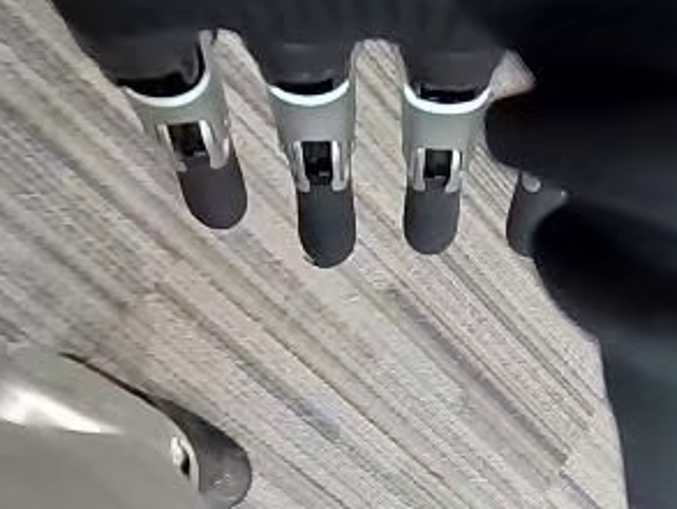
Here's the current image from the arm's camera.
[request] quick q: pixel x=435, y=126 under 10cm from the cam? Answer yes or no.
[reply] no
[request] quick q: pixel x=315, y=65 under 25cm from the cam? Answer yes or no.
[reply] yes
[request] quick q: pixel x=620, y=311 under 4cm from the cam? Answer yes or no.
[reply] no
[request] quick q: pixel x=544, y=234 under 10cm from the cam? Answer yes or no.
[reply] yes
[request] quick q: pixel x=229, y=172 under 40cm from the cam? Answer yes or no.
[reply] yes
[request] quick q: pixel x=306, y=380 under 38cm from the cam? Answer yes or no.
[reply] no
